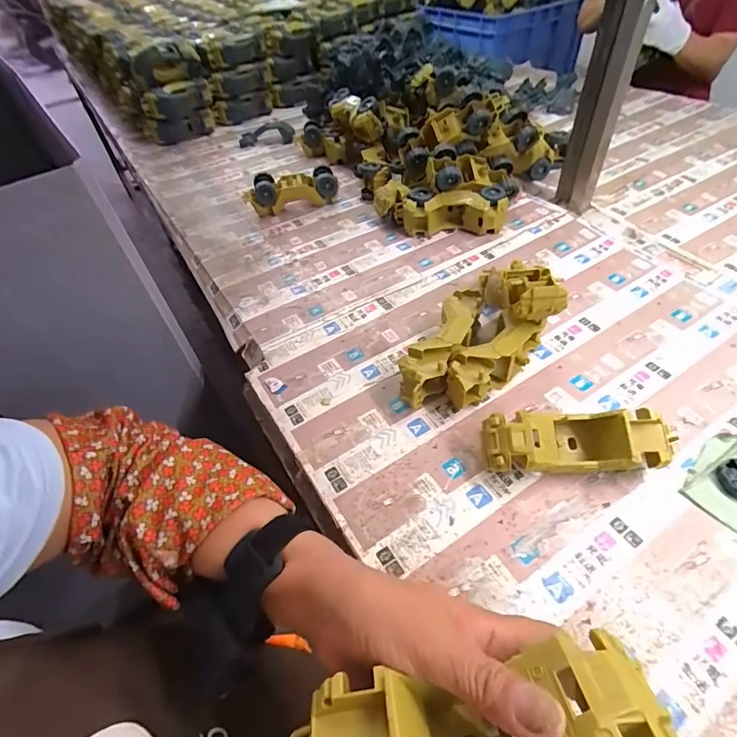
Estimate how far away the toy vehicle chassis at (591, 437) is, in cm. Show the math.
Endpoints: (481, 443), (678, 440)
Real size ≈ 18.6 cm
Size in pixels = √((678 − 481)² + (443 − 440)²) = 197 px
Focal length ≈ 420 px
Distance from the camera = focal length × real size / size in pixels = 420 × 18.6 / 197 = 39.7 cm
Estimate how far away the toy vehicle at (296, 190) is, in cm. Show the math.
Endpoints: (243, 197), (339, 185)
Real size ≈ 18.2 cm
Size in pixels = √((339 − 243)² + (197 − 185)²) = 97 px
Distance from the camera = focal length × real size / size in pixels = 420 × 18.2 / 97 = 78.8 cm
